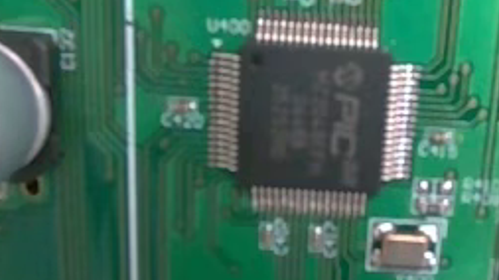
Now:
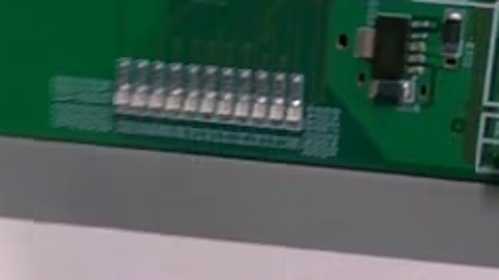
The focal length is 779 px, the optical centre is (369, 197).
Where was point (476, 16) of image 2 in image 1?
out of view
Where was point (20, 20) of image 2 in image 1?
out of view
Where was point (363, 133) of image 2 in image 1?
out of view
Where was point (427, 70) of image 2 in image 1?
out of view
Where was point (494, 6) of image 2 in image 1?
out of view
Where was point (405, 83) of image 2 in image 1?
out of view
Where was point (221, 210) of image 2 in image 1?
out of view
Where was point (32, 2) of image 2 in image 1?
out of view
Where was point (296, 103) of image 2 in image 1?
out of view
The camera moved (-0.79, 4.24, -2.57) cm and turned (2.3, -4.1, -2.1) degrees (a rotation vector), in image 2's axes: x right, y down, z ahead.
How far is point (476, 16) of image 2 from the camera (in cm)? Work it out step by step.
Match in image 1: out of view, so can't triangulate
Estimated depth: about 8.6 cm
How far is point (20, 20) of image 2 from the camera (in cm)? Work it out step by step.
Match in image 1: out of view, so can't triangulate
Estimated depth: about 8.9 cm
